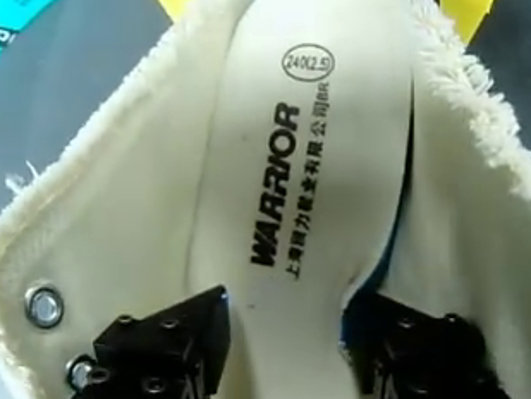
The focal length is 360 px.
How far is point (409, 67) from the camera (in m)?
0.096
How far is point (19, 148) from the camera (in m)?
0.261
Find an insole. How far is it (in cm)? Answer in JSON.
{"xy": [301, 186], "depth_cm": 10.4}
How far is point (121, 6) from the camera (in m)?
0.207
